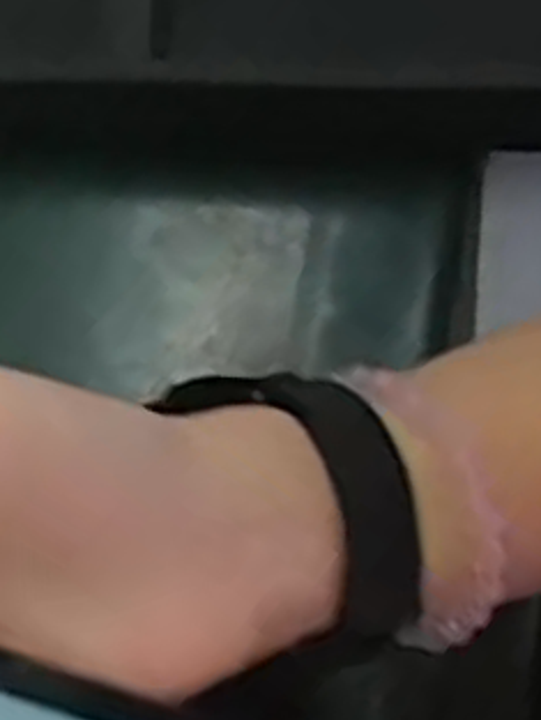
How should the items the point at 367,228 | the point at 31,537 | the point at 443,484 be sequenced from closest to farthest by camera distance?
the point at 31,537, the point at 443,484, the point at 367,228

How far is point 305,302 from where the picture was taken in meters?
0.483

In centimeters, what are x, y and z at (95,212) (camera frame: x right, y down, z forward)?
(-6.6, -5.6, 50.4)

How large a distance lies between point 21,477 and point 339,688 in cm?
17.8

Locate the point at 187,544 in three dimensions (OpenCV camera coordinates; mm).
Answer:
(-17, 37, 270)

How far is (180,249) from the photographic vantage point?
49.7 centimetres

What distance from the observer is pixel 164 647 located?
0.896ft

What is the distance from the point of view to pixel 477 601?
330 millimetres

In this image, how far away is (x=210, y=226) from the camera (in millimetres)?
500

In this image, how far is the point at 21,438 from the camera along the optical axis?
0.836ft

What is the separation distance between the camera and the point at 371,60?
53.3cm

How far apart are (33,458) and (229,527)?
0.044 m

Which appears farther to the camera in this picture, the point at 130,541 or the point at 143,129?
the point at 143,129

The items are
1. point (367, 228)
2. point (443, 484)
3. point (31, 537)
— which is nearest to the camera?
point (31, 537)

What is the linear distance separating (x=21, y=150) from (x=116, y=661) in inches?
10.80

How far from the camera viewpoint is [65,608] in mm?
265

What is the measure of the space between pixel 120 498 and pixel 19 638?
0.117ft

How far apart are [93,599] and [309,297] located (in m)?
0.233

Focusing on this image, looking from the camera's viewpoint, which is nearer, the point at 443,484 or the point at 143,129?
the point at 443,484

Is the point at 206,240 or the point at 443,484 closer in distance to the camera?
the point at 443,484

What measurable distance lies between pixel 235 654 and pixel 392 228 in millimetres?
245

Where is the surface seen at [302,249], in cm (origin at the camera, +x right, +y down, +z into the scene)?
(1.1, -4.0, 48.8)

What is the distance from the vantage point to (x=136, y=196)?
0.506 m
